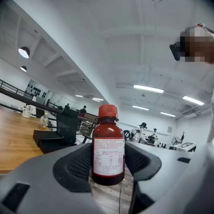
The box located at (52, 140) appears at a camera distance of 42cm.
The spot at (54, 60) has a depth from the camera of 295cm.
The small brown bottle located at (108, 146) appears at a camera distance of 7cm.
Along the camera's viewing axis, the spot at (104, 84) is 279cm out.
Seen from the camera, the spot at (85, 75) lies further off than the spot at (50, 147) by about 139cm.
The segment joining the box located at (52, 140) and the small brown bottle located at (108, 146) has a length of 62cm.
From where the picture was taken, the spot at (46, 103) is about 479cm away.
